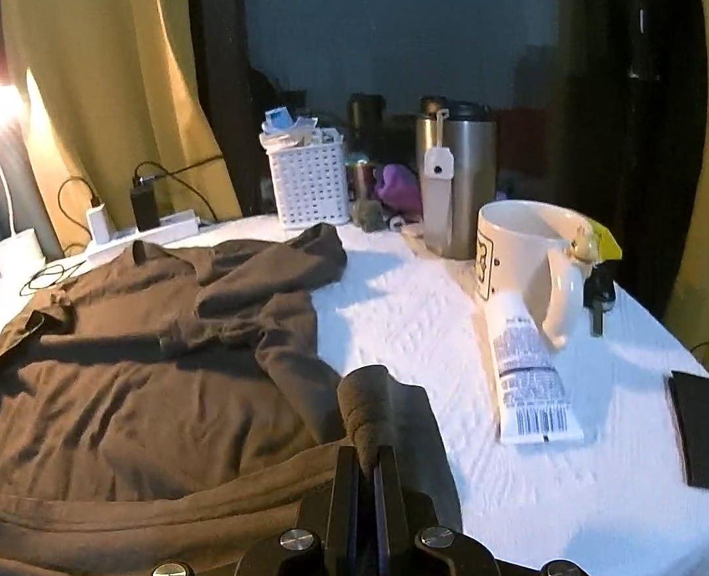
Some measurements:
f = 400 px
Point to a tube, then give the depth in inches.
527,381, 8.6 inches
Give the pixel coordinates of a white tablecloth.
615,486
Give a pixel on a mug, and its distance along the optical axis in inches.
524,264, 10.7 inches
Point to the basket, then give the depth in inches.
310,185, 20.1 inches
